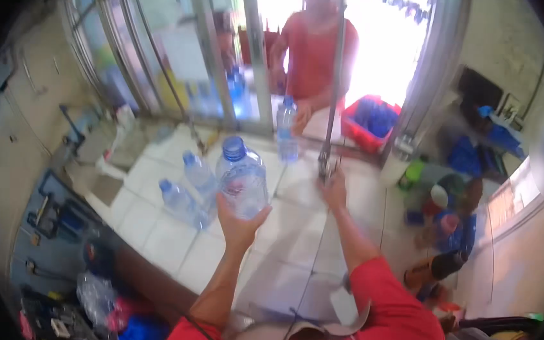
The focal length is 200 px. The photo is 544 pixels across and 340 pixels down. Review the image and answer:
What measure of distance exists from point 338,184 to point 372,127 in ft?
1.000

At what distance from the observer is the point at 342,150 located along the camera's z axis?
2.593 feet

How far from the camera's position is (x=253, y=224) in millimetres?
362

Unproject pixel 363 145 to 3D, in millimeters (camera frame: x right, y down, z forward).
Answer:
(364, -100, 727)

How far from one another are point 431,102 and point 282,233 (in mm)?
606

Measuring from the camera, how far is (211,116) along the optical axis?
2.957ft

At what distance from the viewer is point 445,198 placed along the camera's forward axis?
1.624 feet

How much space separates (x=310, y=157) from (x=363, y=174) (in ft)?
0.727

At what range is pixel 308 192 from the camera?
0.679m

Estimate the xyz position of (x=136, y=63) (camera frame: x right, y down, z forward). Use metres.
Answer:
(-0.727, -0.564, 0.751)

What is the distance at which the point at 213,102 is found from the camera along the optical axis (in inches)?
34.03

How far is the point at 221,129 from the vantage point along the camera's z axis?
91.1 cm

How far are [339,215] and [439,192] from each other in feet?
1.291

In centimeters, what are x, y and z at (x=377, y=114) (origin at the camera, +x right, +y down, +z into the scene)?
(45.4, -24.2, 74.2)

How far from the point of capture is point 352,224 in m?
0.539

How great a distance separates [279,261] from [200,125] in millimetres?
765

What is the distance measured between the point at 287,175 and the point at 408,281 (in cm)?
56.5

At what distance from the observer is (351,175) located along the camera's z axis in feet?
2.277
